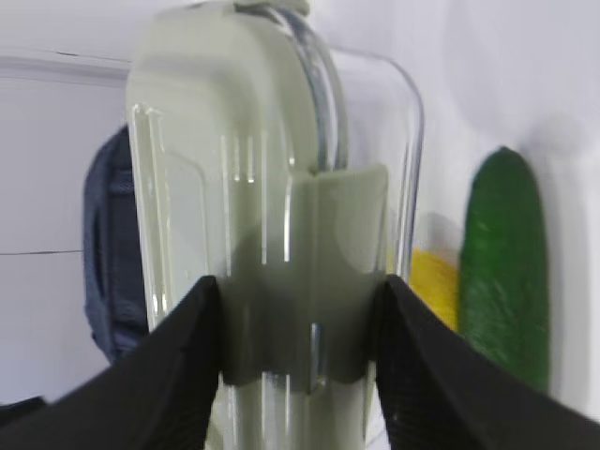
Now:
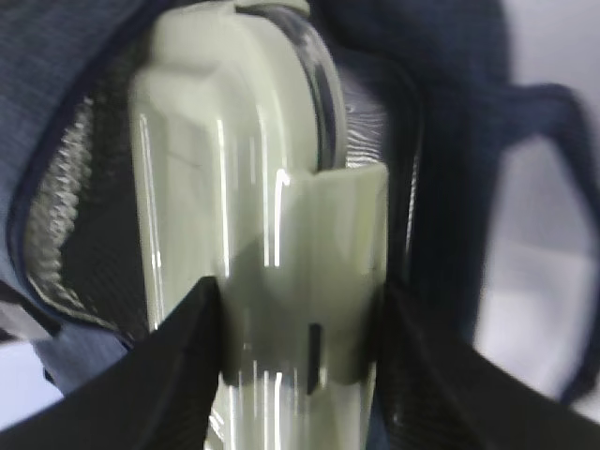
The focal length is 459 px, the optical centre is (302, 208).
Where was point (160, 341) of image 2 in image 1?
on the gripper
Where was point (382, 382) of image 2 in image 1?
on the gripper
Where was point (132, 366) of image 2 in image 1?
on the gripper
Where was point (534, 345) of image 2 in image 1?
hidden
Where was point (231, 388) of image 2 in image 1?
moved
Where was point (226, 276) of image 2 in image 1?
moved
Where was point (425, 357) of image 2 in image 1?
on the gripper
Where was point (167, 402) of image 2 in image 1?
on the gripper
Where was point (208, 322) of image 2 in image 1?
on the gripper
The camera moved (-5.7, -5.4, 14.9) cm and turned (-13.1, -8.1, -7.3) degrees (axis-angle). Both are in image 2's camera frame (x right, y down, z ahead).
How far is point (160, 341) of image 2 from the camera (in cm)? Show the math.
Match in image 1: it moves with the camera, so can't triangulate
Estimated depth ~ 8.7 cm
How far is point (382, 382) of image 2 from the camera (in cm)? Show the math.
Match in image 1: it moves with the camera, so can't triangulate
Estimated depth ~ 10.6 cm
